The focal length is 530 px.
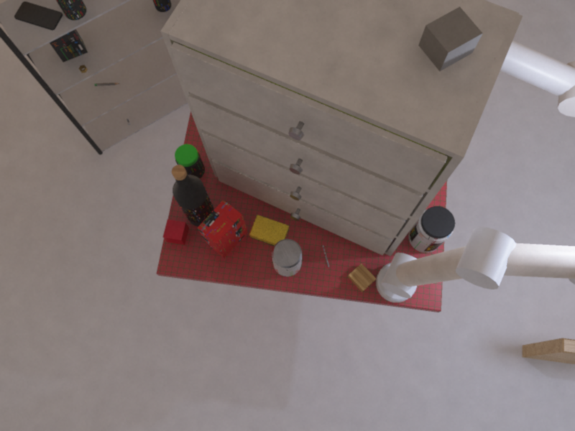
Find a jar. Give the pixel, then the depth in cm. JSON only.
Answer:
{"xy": [190, 160], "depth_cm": 137.9}

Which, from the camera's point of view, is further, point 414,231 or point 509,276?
point 509,276

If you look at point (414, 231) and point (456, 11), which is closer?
point (456, 11)

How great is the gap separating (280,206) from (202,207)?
0.711 ft

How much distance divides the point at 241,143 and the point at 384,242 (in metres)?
0.430

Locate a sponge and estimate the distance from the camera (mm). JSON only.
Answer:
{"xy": [268, 230], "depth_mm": 1405}

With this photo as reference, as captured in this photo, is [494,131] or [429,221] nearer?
[429,221]

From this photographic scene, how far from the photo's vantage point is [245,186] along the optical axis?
1.400 m

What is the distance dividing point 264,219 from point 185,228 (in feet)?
0.685

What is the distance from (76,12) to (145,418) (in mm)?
1531

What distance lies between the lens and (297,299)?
2267 millimetres

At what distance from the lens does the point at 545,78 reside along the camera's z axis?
1211mm

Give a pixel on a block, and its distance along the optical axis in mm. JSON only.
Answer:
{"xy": [361, 277], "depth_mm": 1370}

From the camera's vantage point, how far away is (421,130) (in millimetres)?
817

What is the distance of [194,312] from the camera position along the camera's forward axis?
225.5cm

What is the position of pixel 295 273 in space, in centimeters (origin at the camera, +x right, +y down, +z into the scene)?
(2.2, 15.1, 139.0)

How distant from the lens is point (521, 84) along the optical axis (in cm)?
257.1

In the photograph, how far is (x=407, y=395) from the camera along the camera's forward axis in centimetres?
214.5

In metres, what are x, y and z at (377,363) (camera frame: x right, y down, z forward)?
(0.369, 0.604, 2.184)

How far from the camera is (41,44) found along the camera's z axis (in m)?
1.769
